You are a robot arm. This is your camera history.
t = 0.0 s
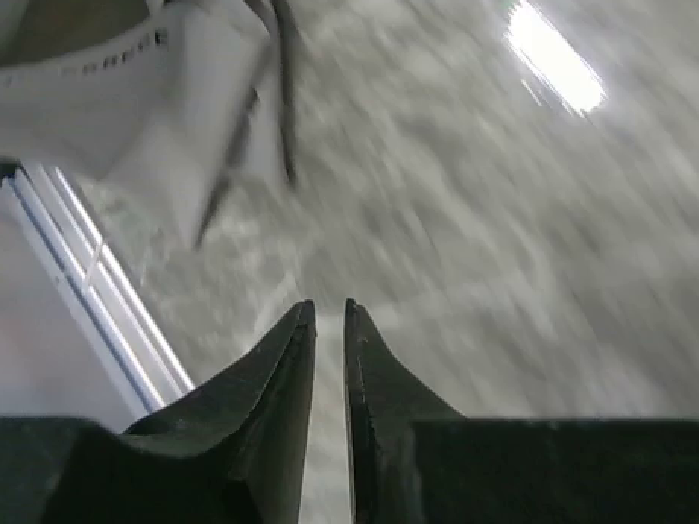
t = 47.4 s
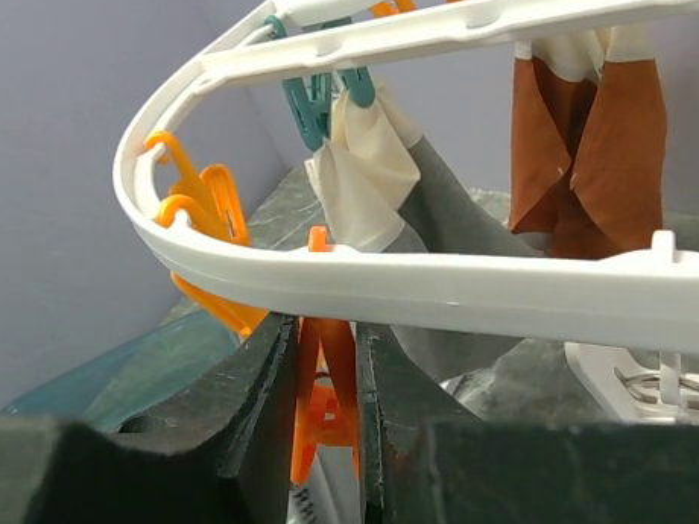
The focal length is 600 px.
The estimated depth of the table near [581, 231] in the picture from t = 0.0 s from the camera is 6.7 inches.
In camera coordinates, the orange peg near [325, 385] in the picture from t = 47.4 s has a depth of 5.9 inches.
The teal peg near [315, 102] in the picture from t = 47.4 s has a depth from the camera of 13.1 inches.
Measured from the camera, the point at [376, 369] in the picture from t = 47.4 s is 3.9 inches away.
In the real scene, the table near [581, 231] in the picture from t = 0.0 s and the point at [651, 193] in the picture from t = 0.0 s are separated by 0.9 inches, point to point.
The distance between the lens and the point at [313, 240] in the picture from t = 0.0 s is 9.6 inches.
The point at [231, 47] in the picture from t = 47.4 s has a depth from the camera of 10.6 inches.
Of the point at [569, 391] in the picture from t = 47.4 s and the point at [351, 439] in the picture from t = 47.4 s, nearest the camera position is the point at [351, 439] in the picture from t = 47.4 s.
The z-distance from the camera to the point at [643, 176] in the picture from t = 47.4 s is 18.8 inches.
